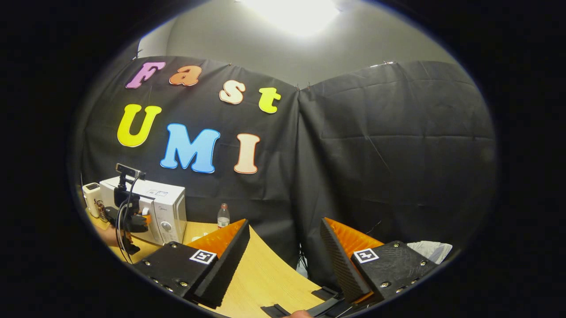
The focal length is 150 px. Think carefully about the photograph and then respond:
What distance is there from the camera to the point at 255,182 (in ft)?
3.14

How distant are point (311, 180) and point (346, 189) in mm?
252

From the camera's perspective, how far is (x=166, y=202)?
366 millimetres

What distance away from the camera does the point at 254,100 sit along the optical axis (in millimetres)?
964

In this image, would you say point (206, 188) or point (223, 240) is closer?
point (223, 240)

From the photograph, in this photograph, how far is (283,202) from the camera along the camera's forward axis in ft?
3.41

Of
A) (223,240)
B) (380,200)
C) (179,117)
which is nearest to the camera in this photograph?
(223,240)

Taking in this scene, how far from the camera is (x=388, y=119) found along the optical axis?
51.2 centimetres

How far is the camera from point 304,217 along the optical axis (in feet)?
2.81

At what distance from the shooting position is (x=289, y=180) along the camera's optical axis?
103.9 cm

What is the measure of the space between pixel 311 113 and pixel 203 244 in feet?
3.47

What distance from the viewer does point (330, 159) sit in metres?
0.80

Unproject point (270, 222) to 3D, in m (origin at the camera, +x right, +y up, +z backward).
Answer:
(-0.103, -0.521, -0.975)

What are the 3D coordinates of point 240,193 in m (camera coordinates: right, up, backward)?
(-0.295, -0.241, -0.893)

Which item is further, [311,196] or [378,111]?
[311,196]

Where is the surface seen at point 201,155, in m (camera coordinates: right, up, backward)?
(-0.508, 0.046, -0.762)

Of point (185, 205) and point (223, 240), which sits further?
point (185, 205)

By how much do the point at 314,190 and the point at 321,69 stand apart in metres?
1.67

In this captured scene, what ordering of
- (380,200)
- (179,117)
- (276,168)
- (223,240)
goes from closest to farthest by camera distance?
(223,240)
(380,200)
(179,117)
(276,168)

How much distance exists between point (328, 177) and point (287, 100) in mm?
804

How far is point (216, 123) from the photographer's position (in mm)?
816

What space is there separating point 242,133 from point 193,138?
0.34m

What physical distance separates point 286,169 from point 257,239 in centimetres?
59.3
